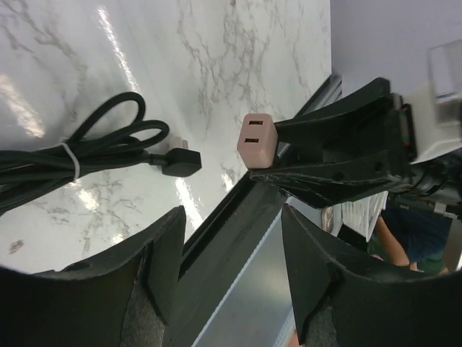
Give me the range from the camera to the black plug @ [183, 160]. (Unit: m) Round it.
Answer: about 0.28 m
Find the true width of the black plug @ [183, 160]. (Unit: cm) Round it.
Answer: about 4 cm
